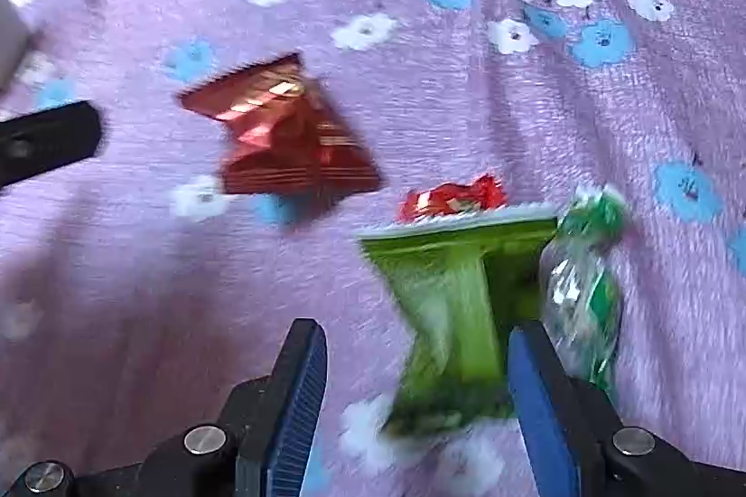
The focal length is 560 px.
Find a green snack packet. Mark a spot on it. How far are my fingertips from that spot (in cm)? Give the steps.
Where the fingertips would meet: pixel (418, 342), depth ≈ 12.9 cm
Green snack packet: pixel (459, 276), depth ≈ 13.8 cm
Ahead = object depth − fingertip depth = 13.8 − 12.9 = 0.9 cm
Right of the fingertips ≈ 1.0 cm
Down from the fingertips ≈ -1.4 cm
Straight-line distance = √(ahead² + right² + down²) = √(0.9² + 1.0² + (-1.4)²) = 1.9 cm
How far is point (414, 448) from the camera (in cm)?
14.0
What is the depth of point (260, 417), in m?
0.084
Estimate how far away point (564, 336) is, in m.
0.140
